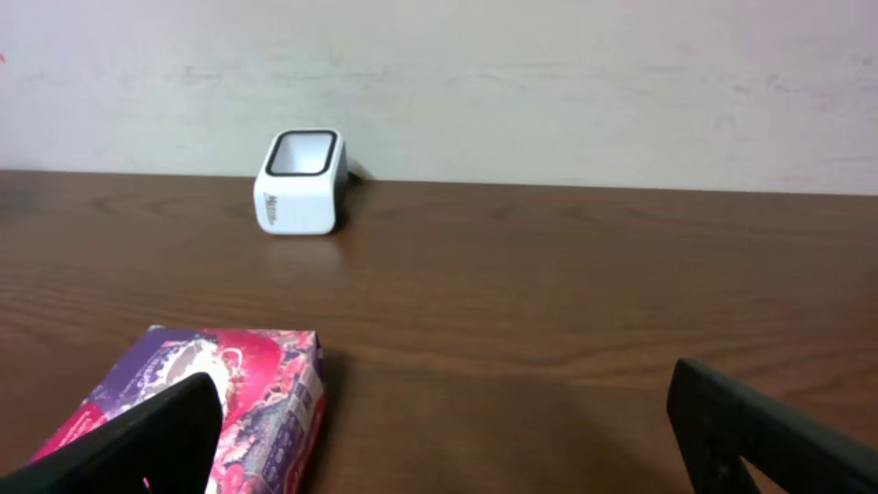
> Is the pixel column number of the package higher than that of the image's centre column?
no
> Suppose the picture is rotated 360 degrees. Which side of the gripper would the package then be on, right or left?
left
